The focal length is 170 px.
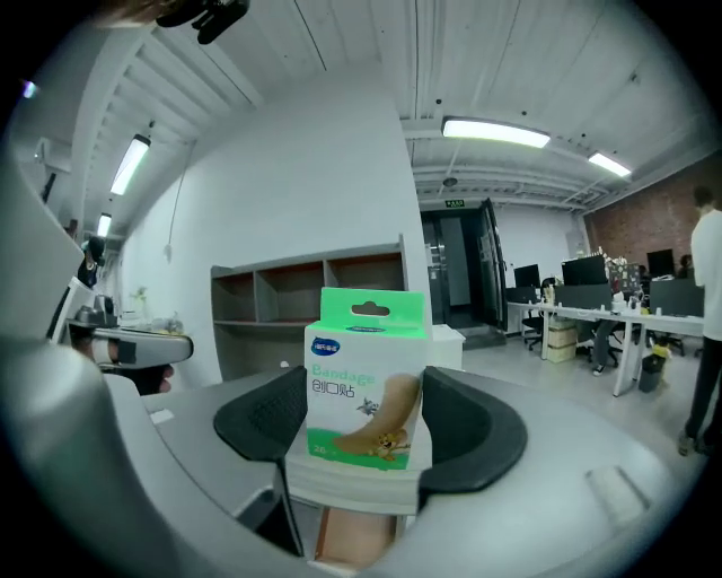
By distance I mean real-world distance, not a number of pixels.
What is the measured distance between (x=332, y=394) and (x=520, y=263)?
157.39 inches

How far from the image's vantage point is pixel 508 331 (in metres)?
2.639

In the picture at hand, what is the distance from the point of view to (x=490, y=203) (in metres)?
2.382

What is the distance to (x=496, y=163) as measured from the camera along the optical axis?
176.4cm

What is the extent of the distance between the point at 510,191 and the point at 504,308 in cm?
228.8

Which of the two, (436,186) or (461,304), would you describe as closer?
(436,186)

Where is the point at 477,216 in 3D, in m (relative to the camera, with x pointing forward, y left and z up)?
(2.854, -2.257, 1.322)

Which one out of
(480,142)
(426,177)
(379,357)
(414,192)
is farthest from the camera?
(426,177)

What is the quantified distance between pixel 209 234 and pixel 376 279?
42.50 inches

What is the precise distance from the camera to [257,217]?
0.759m

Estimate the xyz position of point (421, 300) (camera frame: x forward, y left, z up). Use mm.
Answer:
(99, -35, -11)

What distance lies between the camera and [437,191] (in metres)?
2.712

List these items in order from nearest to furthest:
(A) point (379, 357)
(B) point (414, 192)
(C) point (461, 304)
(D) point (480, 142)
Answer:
(A) point (379, 357) < (B) point (414, 192) < (D) point (480, 142) < (C) point (461, 304)

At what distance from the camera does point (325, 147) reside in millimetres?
705

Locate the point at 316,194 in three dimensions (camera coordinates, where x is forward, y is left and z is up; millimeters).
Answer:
(701, 211, 399)

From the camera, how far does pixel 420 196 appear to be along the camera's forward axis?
2778mm

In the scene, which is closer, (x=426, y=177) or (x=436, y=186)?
(x=426, y=177)

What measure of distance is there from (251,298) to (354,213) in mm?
623

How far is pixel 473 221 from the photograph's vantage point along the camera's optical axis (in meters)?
3.041

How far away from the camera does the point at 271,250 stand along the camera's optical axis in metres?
0.735

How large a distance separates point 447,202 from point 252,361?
3085 mm

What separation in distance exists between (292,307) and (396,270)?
0.458 m

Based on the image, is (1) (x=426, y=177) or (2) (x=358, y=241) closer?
(2) (x=358, y=241)
